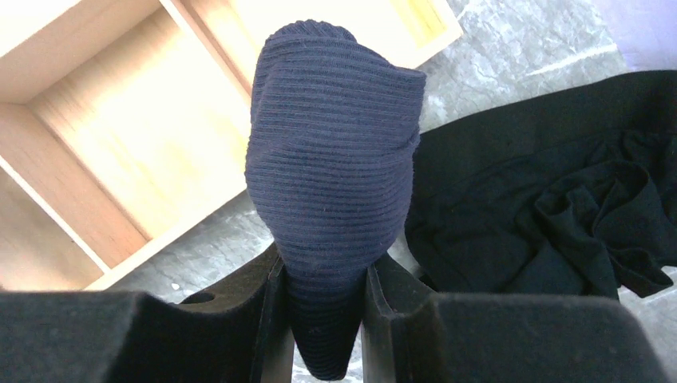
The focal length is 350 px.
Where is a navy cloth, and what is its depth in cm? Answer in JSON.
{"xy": [337, 101], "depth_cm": 8.3}
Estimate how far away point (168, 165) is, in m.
0.219
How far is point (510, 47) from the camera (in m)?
0.229
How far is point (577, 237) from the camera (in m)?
0.205
